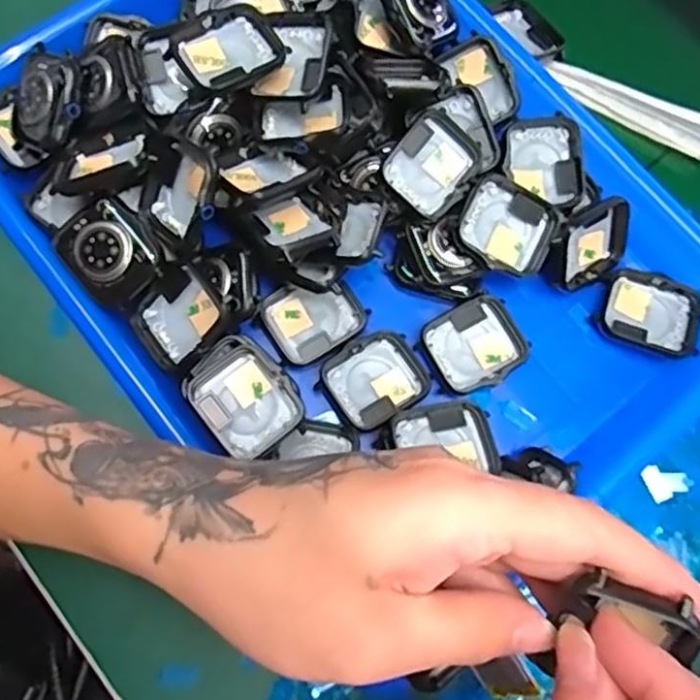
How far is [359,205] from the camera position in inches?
11.80

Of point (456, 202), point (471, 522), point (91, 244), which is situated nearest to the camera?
point (471, 522)

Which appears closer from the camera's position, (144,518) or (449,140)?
(144,518)

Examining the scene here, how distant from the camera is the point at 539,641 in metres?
0.199

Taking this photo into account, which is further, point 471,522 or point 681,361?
point 681,361

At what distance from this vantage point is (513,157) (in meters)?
0.315

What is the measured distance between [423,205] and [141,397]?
154 mm

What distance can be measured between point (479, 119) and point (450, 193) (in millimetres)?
41

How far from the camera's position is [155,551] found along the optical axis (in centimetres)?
18.7

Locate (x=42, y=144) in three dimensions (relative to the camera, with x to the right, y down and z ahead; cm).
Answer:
(-13.9, -9.2, 28.5)

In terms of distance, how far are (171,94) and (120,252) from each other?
3.26 inches

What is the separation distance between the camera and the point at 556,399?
314 millimetres

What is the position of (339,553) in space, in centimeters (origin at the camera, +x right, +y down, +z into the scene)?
(-0.3, 5.3, 17.4)

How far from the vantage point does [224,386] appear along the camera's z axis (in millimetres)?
280

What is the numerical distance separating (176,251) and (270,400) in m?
0.076

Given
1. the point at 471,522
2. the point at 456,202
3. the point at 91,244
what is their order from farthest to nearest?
1. the point at 456,202
2. the point at 91,244
3. the point at 471,522

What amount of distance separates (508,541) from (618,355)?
6.75 inches

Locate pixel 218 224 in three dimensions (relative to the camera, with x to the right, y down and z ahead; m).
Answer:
(-0.060, -0.058, 0.295)

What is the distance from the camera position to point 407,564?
6.87 inches

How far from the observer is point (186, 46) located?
10.92 inches

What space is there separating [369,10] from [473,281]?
0.147 metres

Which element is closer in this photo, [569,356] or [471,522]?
[471,522]

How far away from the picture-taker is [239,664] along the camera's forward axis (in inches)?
10.88
